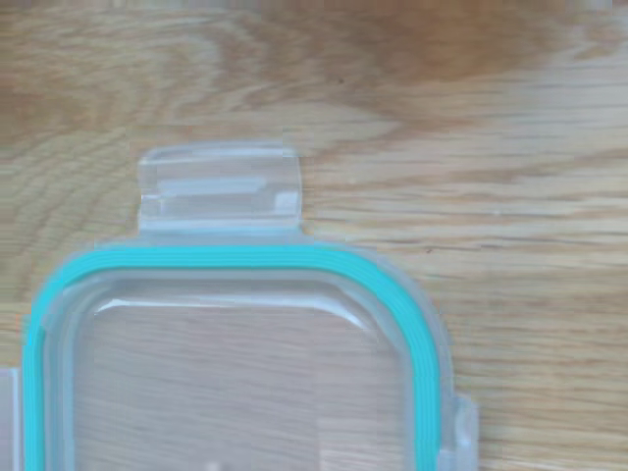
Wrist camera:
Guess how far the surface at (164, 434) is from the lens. ~177 mm
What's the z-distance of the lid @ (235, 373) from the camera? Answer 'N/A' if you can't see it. ~171 mm
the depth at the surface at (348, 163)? ~162 mm
